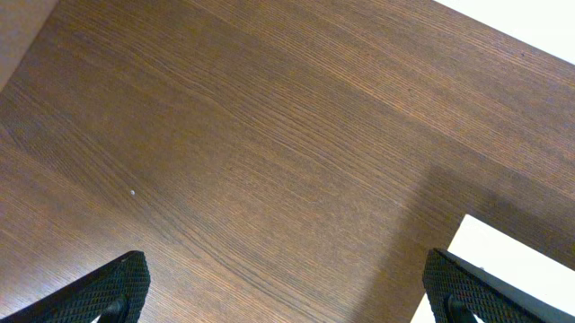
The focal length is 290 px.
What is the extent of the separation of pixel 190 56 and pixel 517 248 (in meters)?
0.430

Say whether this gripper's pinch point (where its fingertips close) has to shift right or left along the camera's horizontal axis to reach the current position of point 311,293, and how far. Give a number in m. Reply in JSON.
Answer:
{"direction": "right", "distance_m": 0.027}

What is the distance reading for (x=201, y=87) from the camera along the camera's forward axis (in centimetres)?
37.4

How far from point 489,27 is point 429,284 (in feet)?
1.290

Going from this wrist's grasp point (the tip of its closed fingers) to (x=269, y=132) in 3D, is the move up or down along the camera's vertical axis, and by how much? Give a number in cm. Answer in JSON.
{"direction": "up", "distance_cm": 7.1}

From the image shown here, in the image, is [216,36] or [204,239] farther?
[216,36]

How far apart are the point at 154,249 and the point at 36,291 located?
0.518ft

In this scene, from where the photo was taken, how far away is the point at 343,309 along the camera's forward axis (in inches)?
13.10

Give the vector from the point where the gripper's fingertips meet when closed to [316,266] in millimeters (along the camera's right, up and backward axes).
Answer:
(33, -89, -245)

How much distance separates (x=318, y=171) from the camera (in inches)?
13.88

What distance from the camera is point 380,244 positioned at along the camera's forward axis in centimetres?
33.8

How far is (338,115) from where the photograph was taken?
359mm

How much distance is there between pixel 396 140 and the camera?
0.351m

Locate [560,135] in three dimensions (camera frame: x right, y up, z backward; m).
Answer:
(0.318, 0.032, -0.339)

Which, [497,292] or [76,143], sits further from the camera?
[76,143]

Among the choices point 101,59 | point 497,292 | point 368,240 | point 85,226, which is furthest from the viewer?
point 101,59

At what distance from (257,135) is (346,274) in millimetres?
196

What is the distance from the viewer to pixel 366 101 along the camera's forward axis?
35.8cm

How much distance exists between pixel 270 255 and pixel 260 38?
0.896 feet

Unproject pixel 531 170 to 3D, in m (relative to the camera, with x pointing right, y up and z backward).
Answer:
(0.283, -0.010, -0.337)

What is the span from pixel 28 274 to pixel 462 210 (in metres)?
0.534

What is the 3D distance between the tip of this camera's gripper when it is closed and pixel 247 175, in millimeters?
267

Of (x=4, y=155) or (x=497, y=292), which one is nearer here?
(x=497, y=292)

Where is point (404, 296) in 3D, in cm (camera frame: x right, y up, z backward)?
(13.2, -15.3, -33.0)

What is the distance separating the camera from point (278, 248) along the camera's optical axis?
0.345 m

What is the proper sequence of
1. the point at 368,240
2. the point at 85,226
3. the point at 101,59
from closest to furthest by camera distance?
the point at 368,240, the point at 85,226, the point at 101,59

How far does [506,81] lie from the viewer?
0.350 meters
